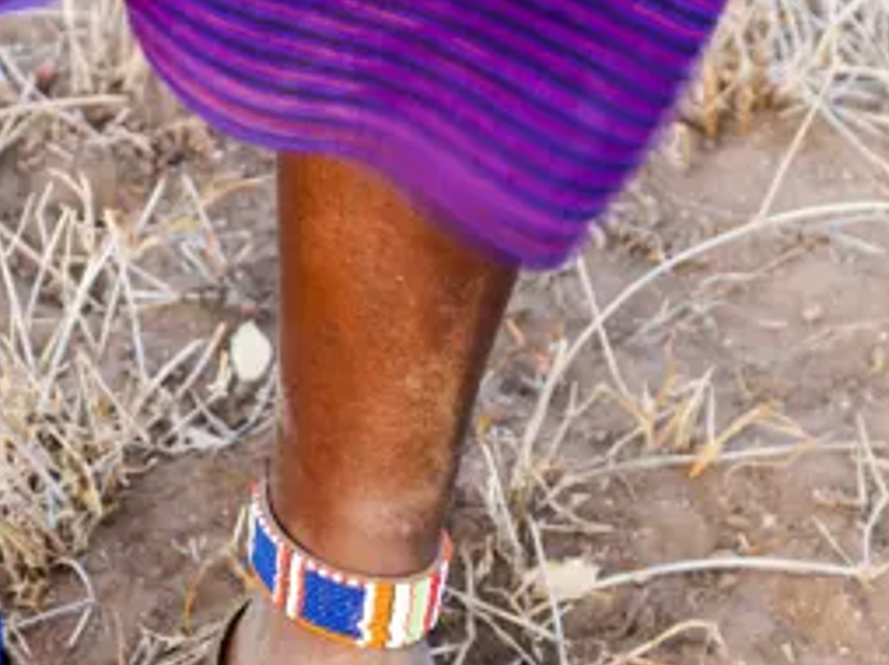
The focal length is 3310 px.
How far back from the lens is the beaded ankle bracelet at (337, 589) in millimetres? Number only.
1116
what is the distance from camera to the spot at pixel (586, 484) minus the distance to the spot at pixel (218, 54)
Use millimetres. Number only.
406
What is the direct line distance between the spot at pixel (218, 54) and the beaded ankle bracelet at (337, 589) in millimetres? Number only.
229
The spot at pixel (799, 327) vs the spot at pixel (484, 12): is the first one nearer the camera?
no
